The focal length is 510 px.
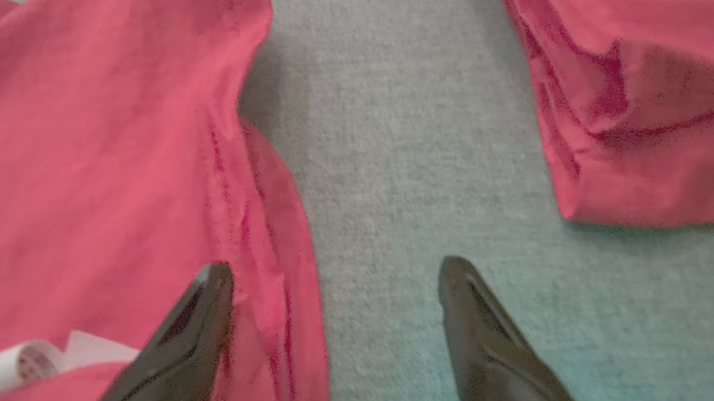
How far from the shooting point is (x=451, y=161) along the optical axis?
0.147 m

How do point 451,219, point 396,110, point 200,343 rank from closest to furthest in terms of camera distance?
1. point 200,343
2. point 451,219
3. point 396,110

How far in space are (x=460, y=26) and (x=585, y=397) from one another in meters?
0.130

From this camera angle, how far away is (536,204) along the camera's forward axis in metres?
0.137

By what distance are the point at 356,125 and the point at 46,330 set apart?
0.100 m

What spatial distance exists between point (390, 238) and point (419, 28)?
0.090 m

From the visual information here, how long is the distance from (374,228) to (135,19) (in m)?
0.100

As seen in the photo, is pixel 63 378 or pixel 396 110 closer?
pixel 63 378

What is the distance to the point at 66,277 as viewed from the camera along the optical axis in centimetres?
12.4

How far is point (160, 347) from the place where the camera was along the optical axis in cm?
8.1

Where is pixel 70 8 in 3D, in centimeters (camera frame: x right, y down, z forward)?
(-9.6, -6.4, 16.8)

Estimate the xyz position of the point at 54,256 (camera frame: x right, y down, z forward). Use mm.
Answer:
(-79, 14, 127)

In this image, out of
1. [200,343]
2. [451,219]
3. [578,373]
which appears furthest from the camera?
[451,219]

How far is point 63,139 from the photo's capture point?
15.1 centimetres

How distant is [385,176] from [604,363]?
0.071m

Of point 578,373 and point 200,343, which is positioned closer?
point 200,343

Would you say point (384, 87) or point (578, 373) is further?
point (384, 87)

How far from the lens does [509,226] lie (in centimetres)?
13.3

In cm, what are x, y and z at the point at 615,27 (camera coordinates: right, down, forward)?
(6.2, -4.2, 12.9)

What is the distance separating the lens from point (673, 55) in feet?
0.390

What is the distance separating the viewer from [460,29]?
18.4 centimetres

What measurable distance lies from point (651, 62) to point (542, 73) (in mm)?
36

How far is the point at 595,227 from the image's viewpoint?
13.3 centimetres
